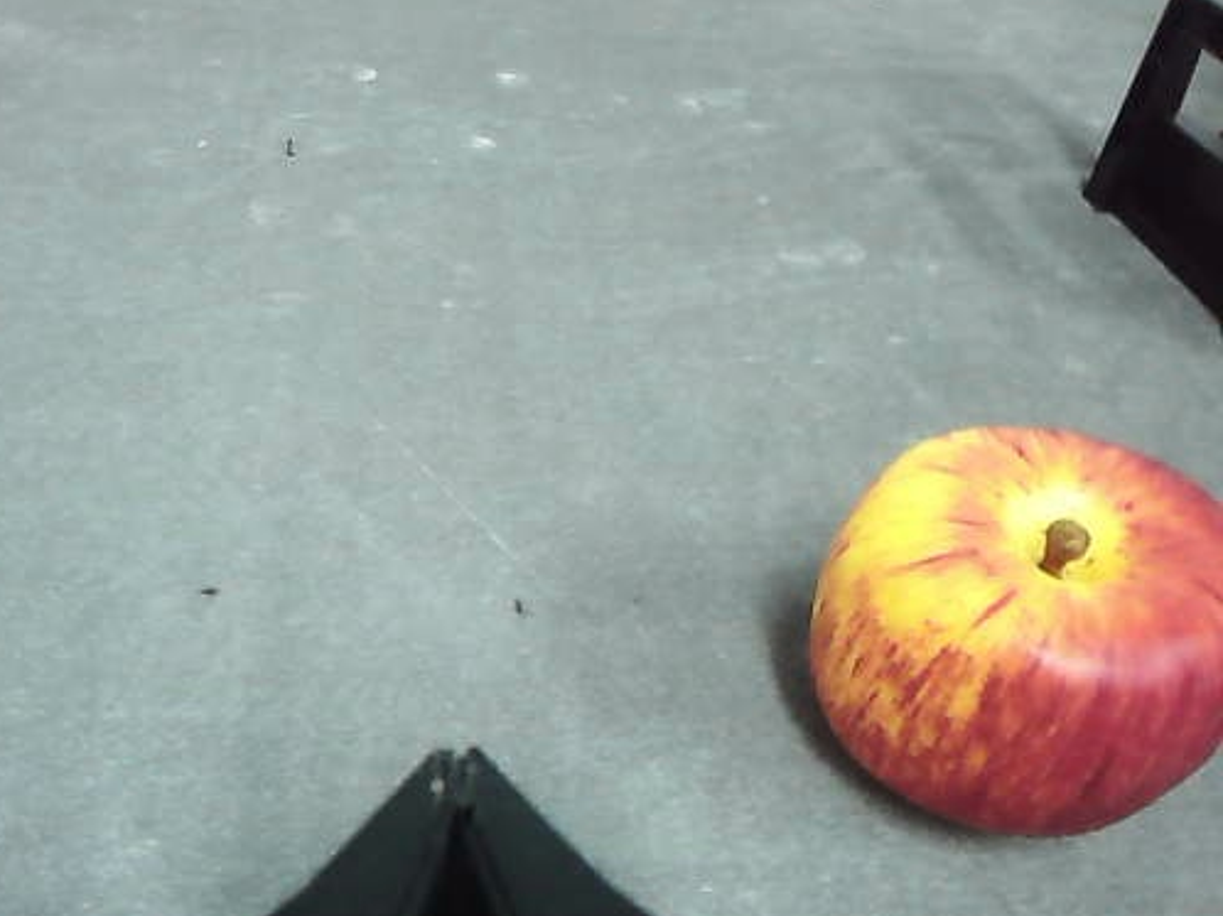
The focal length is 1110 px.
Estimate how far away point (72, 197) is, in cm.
40.0
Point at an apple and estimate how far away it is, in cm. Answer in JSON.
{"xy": [1017, 622], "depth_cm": 18.1}
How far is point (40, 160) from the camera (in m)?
0.421
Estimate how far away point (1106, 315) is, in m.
0.373
